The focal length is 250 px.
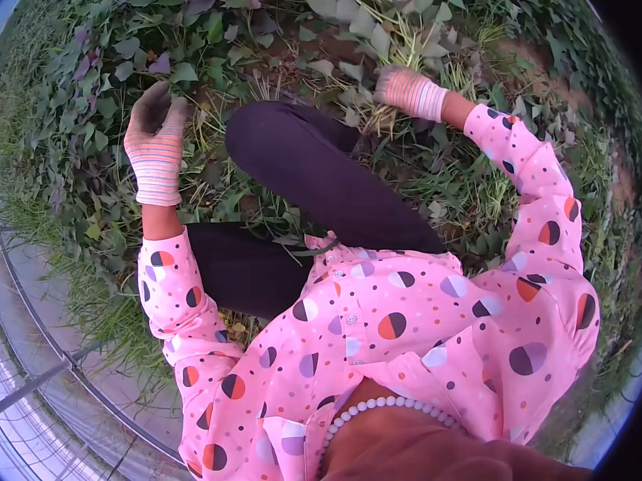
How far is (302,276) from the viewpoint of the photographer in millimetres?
527

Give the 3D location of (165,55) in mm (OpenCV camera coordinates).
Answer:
(-376, -471, 395)

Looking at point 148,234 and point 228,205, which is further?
point 228,205

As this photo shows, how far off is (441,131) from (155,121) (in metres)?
0.618

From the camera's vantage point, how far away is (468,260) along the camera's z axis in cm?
67.0

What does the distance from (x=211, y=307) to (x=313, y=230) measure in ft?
1.228

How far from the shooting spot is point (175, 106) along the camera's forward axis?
8.27 inches

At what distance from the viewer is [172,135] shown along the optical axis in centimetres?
21.2

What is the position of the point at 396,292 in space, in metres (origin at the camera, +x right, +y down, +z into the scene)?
(0.086, 0.058, 0.267)

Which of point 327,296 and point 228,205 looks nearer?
point 327,296

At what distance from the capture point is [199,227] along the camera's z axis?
1.465 ft

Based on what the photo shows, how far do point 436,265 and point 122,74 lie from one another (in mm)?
820

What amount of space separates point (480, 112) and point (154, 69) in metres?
0.707

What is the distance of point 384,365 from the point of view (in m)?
0.167

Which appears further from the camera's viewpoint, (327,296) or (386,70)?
(386,70)

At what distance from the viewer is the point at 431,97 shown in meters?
0.342

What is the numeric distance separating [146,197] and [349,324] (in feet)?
0.896

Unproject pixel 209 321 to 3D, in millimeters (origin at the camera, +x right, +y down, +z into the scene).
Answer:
(-161, 120, 322)

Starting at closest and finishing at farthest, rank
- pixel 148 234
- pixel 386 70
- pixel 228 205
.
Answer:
pixel 148 234, pixel 386 70, pixel 228 205

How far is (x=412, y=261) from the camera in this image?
11.74 inches

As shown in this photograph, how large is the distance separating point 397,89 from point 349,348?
1.303ft

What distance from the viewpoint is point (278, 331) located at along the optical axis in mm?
300

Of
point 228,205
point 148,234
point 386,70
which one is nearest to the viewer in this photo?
point 148,234
